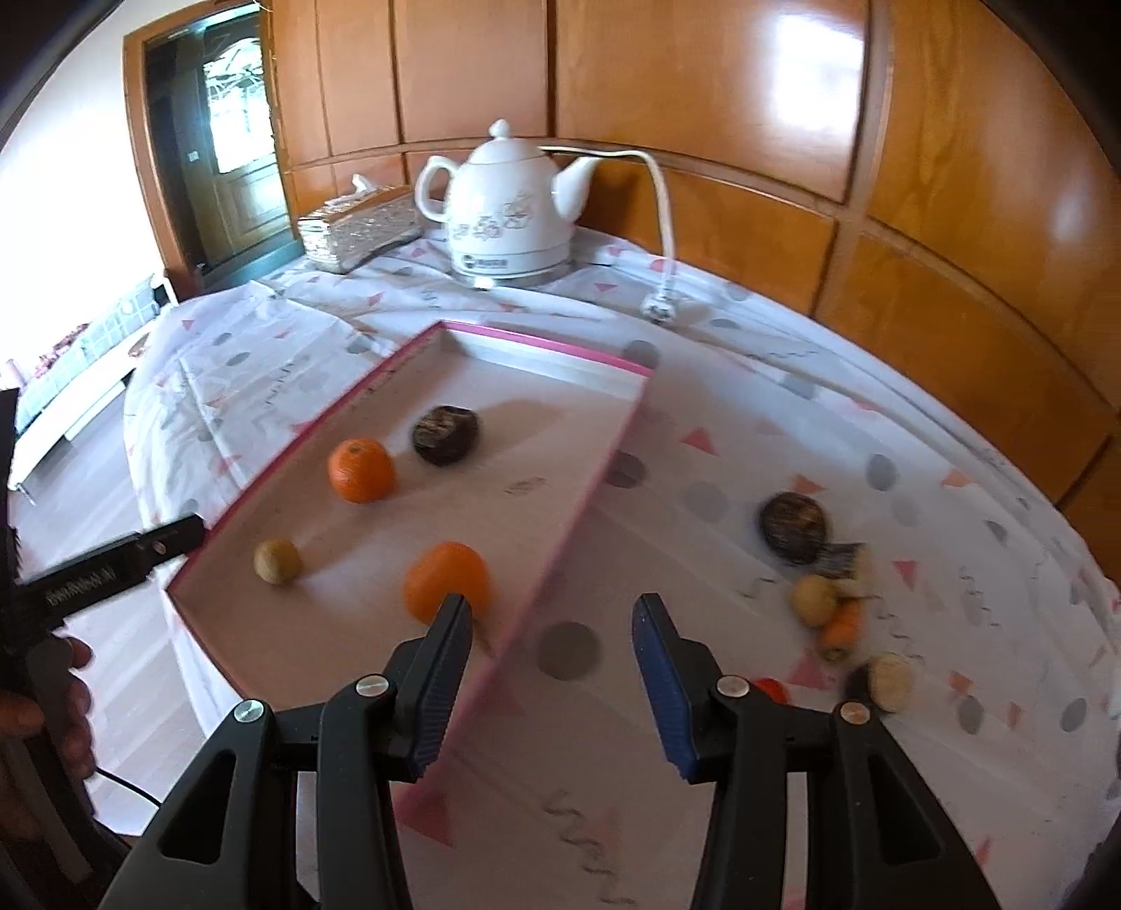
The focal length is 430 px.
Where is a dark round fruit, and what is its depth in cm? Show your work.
Position in the image: (445, 434)
Opposite edges: (426, 460), (464, 408)
Size in pixels = sqrt((464 - 426)^2 + (460 - 408)^2) = 64 px
Actual size: about 4.1 cm
Distance from the camera = focal length * actual size / size in pixels = 430 * 4.1 / 64 = 27.5 cm
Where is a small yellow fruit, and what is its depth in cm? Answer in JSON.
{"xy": [278, 563], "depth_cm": 20.1}
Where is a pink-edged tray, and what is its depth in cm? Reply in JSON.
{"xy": [554, 409], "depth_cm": 30.6}
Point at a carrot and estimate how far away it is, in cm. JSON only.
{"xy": [838, 640], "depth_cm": 18.5}
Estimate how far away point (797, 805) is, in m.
0.143
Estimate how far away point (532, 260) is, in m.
0.439
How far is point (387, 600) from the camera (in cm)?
21.1
